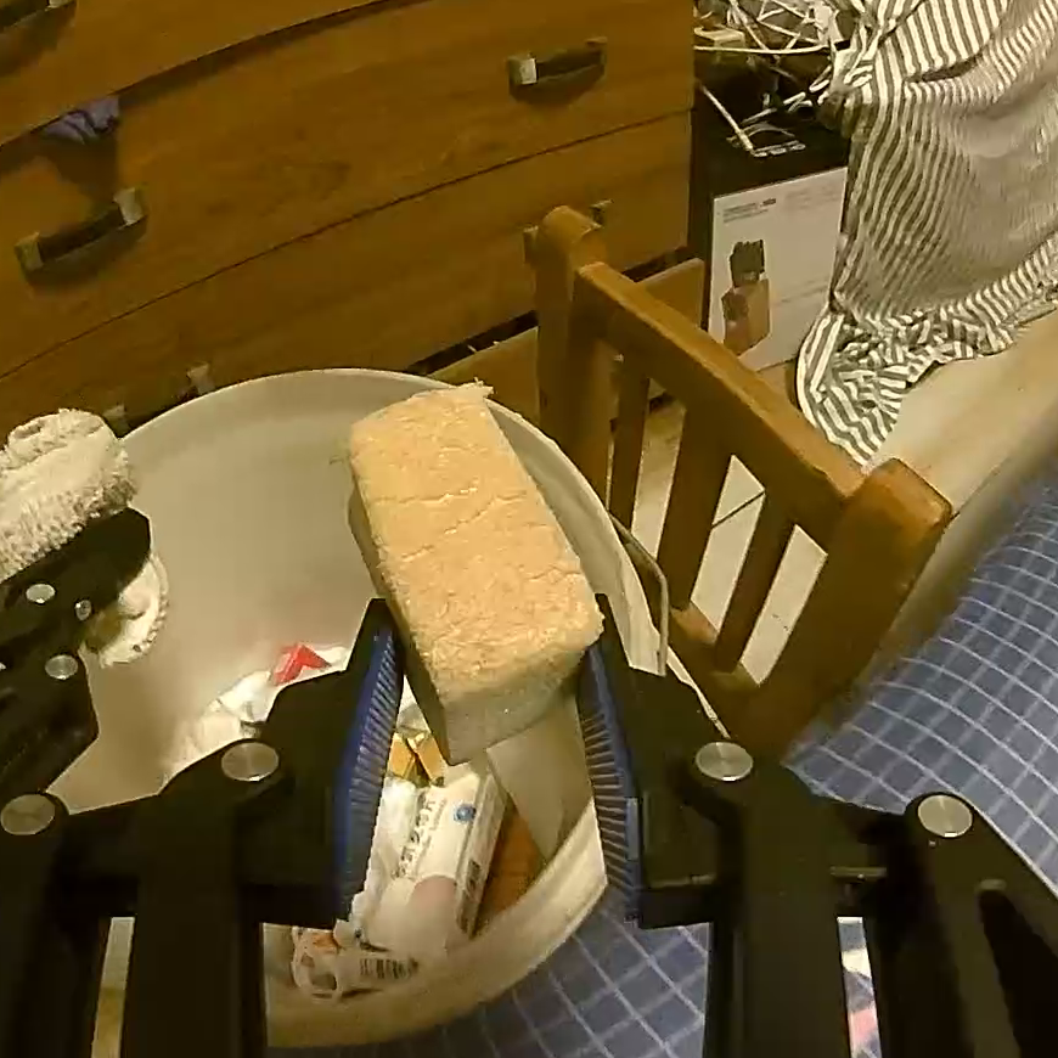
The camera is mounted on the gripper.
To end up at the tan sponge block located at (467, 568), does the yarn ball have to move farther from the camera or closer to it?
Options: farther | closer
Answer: closer
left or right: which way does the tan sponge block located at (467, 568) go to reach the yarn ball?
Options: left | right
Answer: left
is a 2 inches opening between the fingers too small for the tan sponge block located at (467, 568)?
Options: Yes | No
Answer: No
